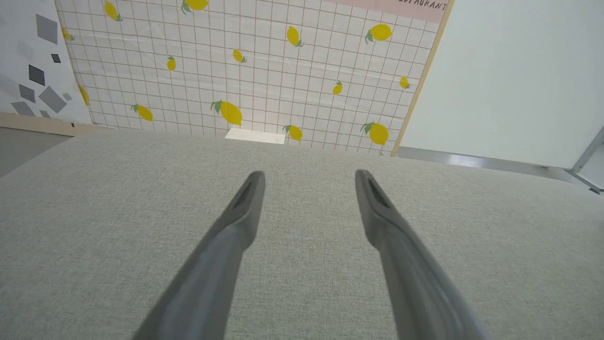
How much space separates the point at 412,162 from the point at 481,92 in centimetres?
90.3

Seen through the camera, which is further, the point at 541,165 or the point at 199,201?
the point at 541,165

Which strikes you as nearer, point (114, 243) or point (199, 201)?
point (114, 243)

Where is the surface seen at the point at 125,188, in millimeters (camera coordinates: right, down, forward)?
(-206, 32, 266)

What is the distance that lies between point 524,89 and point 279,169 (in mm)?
1295

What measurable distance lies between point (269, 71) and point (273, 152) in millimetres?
532

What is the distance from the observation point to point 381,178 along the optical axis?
1.163 ft

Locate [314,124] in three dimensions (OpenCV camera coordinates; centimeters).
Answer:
(5.7, -14.6, 92.2)

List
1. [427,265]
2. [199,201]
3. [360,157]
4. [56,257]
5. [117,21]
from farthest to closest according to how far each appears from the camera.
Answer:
[117,21] > [360,157] > [199,201] > [56,257] > [427,265]

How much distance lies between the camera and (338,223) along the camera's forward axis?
0.258 m

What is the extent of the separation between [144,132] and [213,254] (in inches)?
17.10

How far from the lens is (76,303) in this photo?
0.157 metres

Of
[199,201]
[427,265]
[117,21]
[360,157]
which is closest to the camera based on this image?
[427,265]

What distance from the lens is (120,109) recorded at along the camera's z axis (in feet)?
2.961

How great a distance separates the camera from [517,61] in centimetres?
94.6

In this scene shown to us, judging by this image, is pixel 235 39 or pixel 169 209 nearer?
pixel 169 209

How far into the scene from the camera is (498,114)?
42.23 inches

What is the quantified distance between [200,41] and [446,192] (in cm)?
83.2

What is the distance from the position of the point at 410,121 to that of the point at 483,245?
0.949 meters

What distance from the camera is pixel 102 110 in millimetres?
909

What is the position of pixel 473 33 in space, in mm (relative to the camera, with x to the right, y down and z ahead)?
(696, -513, 898)

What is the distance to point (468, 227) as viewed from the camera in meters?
0.281

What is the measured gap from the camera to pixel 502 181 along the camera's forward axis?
417 millimetres
